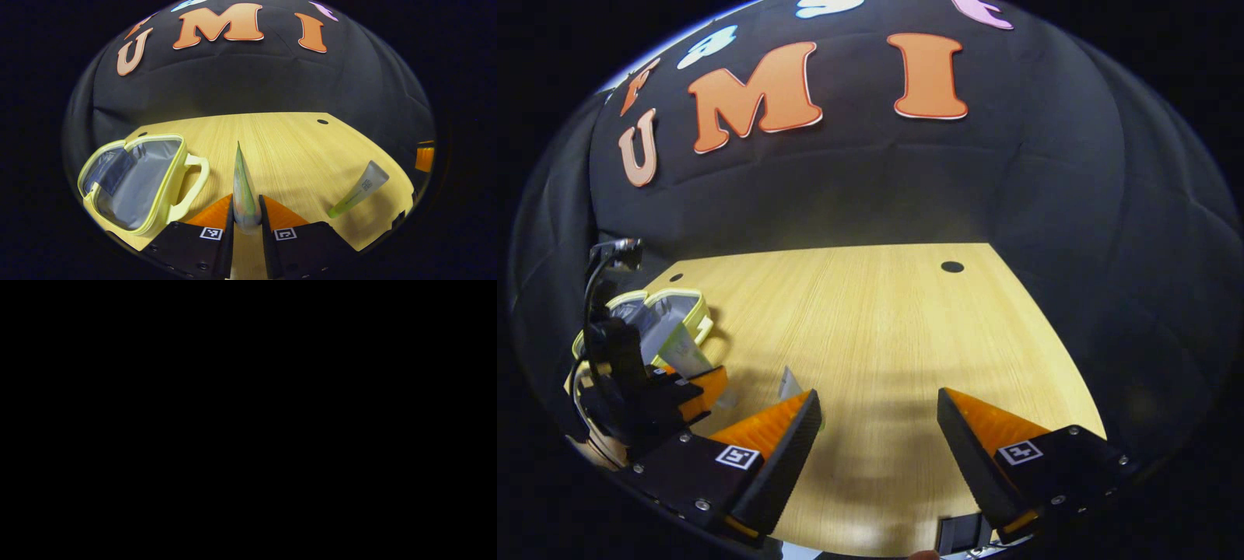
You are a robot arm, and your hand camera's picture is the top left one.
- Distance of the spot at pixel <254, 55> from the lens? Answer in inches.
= 15.0
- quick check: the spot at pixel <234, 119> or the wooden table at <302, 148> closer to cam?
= wooden table at <302, 148>
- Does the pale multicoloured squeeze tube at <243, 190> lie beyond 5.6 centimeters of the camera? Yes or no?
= yes
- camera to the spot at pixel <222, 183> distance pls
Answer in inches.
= 8.9
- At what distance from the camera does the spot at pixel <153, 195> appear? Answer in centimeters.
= 17.6
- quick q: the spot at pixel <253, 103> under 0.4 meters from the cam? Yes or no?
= no
